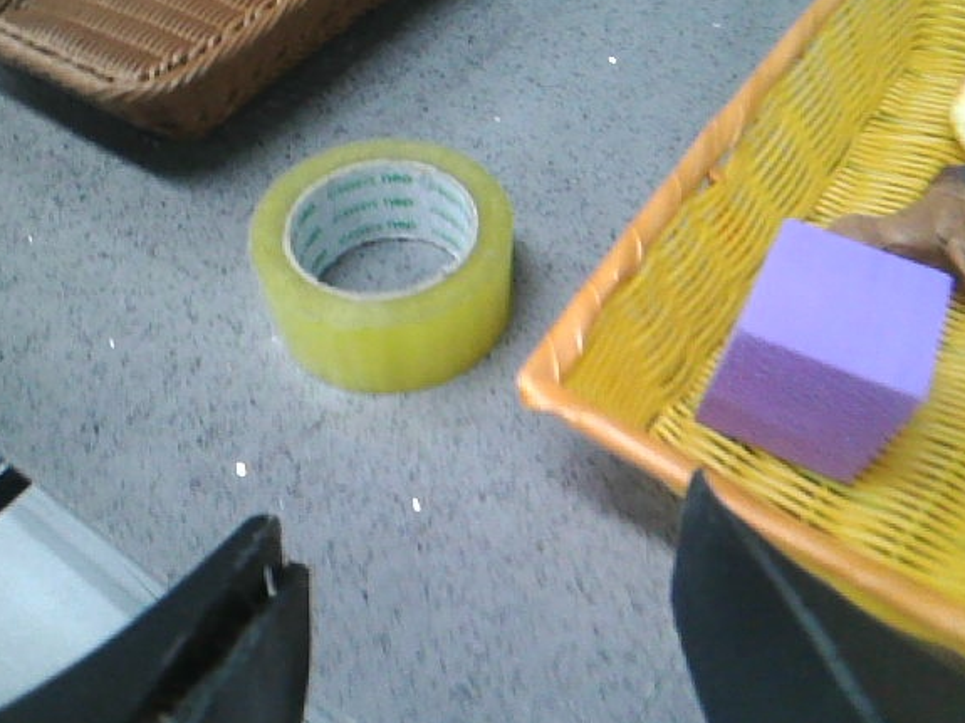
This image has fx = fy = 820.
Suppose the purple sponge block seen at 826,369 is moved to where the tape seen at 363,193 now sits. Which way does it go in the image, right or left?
Left

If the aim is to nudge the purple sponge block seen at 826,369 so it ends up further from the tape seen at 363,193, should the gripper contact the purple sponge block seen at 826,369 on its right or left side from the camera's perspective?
Left

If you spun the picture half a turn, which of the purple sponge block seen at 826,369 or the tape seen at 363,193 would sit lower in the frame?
The tape

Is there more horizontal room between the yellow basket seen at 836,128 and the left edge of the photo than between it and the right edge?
Yes

